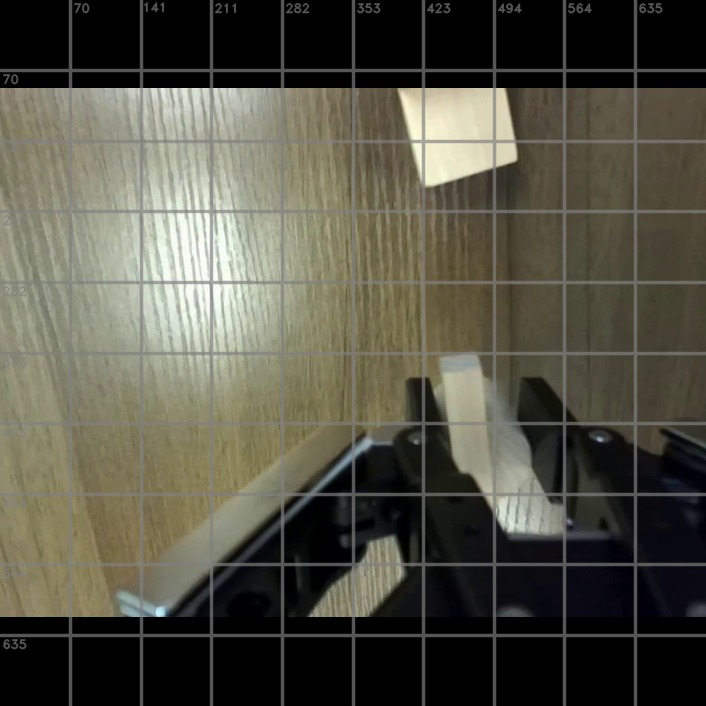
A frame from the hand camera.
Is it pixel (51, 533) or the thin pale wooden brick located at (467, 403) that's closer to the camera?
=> thin pale wooden brick located at (467, 403)
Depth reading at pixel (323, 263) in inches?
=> 8
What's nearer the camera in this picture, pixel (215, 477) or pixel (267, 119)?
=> pixel (267, 119)
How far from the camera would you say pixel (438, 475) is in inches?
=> 4
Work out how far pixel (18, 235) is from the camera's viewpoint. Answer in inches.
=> 8
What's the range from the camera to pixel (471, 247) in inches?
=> 8
